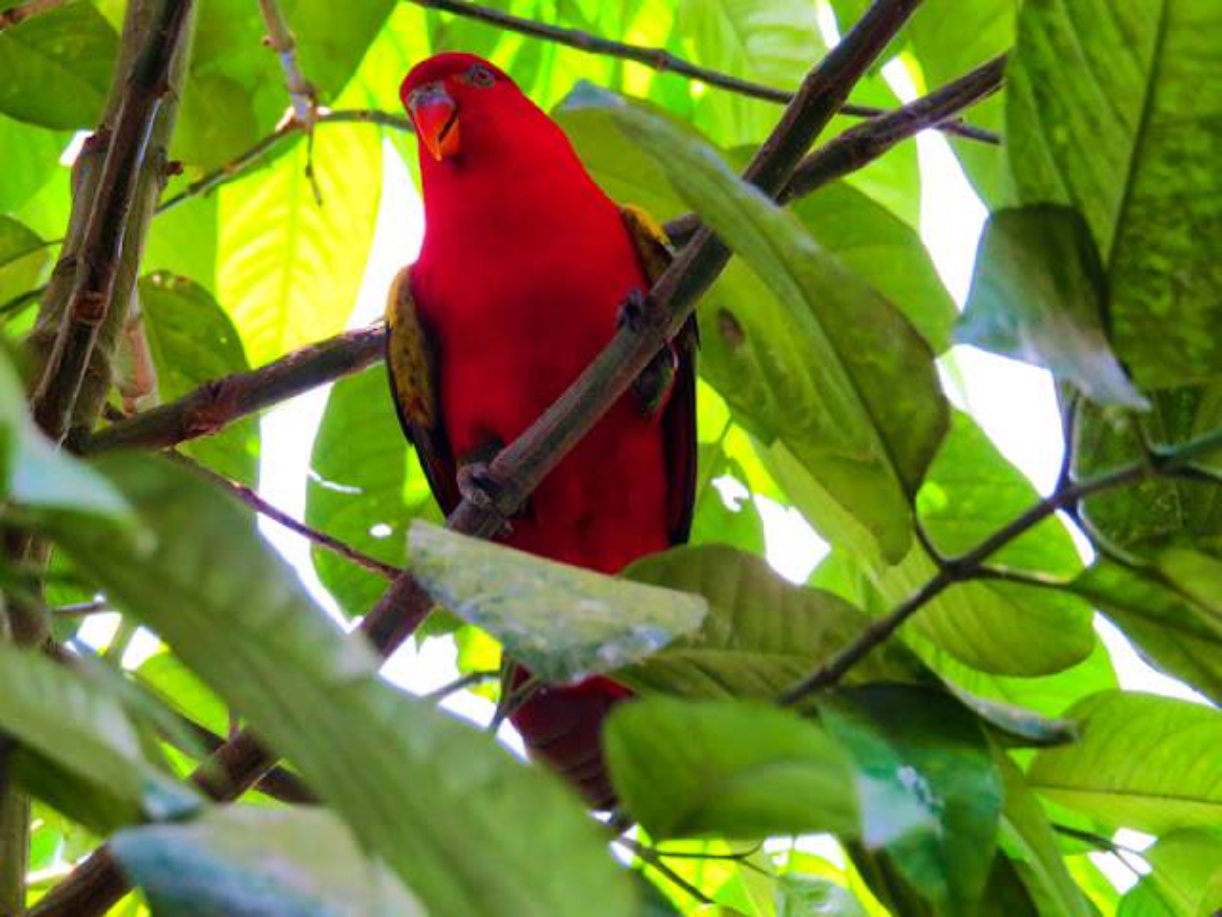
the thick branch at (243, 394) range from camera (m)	0.67
